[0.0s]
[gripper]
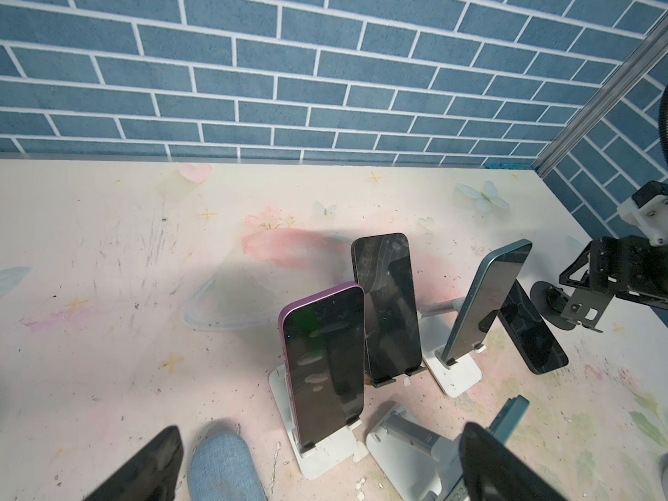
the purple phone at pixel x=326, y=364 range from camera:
225 mm
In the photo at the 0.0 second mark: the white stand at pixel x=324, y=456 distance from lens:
285 mm
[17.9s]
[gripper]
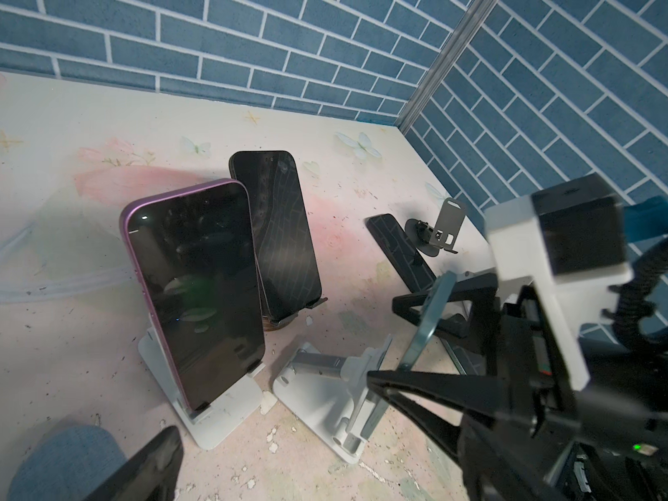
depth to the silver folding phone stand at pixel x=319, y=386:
293 mm
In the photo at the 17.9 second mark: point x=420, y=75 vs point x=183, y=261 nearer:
Point x=183, y=261
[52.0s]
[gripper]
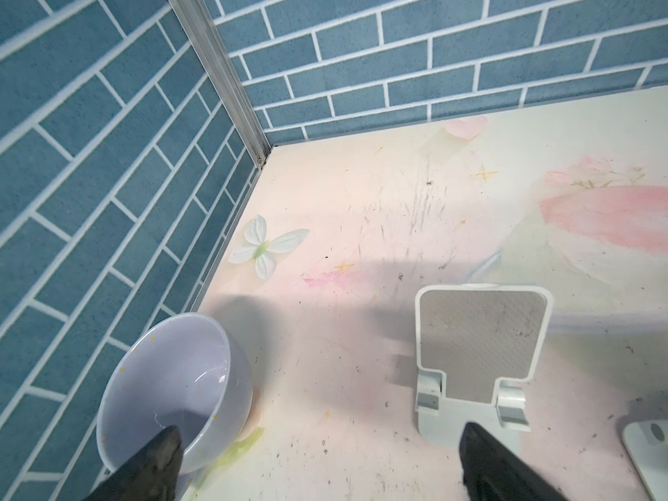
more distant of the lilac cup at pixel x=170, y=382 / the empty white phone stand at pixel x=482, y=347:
The lilac cup
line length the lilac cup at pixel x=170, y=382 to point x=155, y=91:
343 mm
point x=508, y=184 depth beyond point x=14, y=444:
118 mm
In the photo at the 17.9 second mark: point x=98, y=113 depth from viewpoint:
366 mm
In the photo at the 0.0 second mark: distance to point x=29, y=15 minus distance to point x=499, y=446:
268 mm
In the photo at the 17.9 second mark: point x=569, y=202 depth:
116 mm
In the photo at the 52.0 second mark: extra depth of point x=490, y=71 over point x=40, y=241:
171 mm
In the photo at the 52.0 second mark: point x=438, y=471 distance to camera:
198 mm
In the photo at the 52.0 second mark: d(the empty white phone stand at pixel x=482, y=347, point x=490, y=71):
397 mm
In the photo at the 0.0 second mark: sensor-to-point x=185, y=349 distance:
318 mm
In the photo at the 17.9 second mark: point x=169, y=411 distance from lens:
223 mm
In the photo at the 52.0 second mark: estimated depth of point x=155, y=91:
373 mm
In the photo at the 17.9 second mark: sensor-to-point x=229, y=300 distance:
186 mm
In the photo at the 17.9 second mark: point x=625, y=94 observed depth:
560 mm
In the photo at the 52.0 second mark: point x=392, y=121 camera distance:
502 mm
